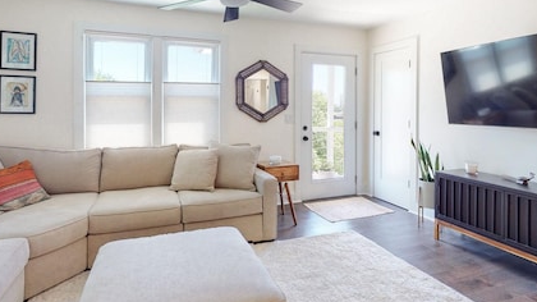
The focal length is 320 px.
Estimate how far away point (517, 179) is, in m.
2.771
